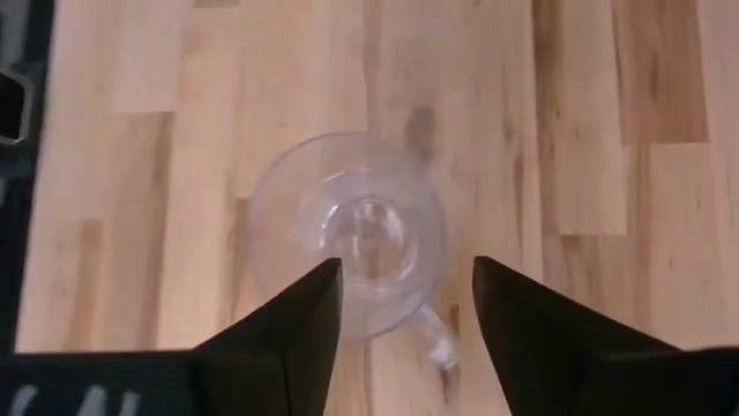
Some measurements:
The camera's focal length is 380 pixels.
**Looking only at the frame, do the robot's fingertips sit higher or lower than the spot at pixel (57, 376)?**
In the frame, the robot's fingertips appear higher than the spot at pixel (57, 376).

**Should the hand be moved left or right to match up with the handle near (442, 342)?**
It's right for the handle near (442, 342).

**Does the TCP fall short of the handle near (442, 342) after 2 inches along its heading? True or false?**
true

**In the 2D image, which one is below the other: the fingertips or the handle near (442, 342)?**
In the 2D image, the handle near (442, 342) is below the fingertips.

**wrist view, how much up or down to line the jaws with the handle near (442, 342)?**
That's 3.4 inches down, gripper frame.

